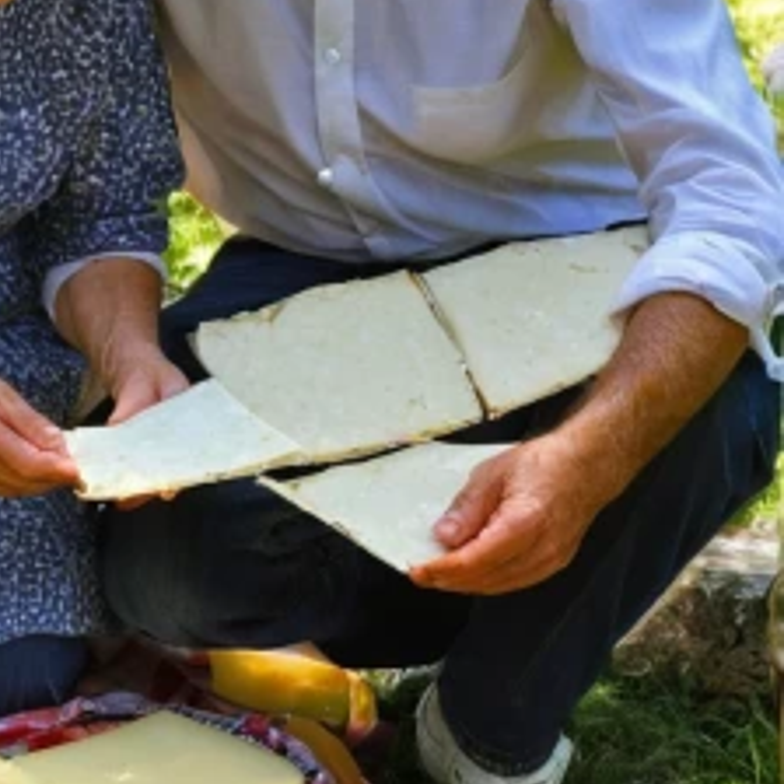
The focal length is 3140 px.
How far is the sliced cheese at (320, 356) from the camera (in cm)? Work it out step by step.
Opposite edges: (208, 377), (431, 307)
Physical size ≈ 28.4 cm
Size in pixels = √((431 - 208)² + (377 - 307)²) = 234 px
Depth = focal length · physical size / size in pixels = 3140 · 28.4 / 234 = 381.1 cm
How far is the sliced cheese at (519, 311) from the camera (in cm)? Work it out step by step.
Opposite edges: (439, 318), (647, 235)
Physical size ≈ 27.1 cm
Size in pixels = √((647 - 439)² + (318 - 235)²) = 224 px
Depth = focal length · physical size / size in pixels = 3140 · 27.1 / 224 = 379.9 cm
